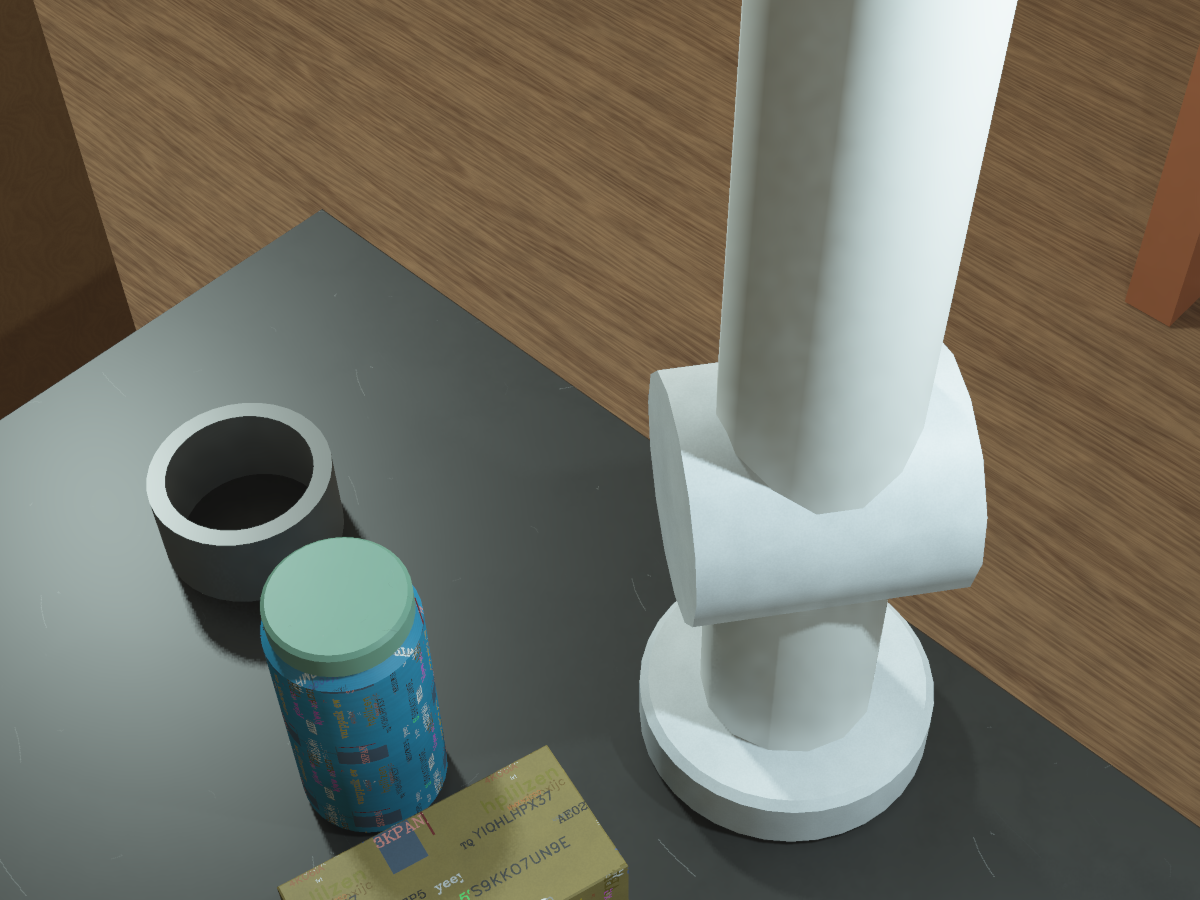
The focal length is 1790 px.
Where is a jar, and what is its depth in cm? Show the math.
Location: (354, 682)
Endpoints: (280, 706), (431, 662)
Apparent span = sqrt((431 - 280)^2 + (706 - 662)^2) = 157 px
Actual span: about 6.6 cm
Distance = focal length * actual span / apparent span = 1790 * 6.6 / 157 = 75.2 cm
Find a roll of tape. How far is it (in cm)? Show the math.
Location: (223, 460)
Endpoints: (159, 531), (334, 471)
Apparent span = sqrt((334 - 159)^2 + (531 - 471)^2) = 185 px
Actual span: about 9.2 cm
Distance = focal length * actual span / apparent span = 1790 * 9.2 / 185 = 89.0 cm
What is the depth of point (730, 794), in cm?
80.9
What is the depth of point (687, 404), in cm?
69.1
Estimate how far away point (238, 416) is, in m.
0.941
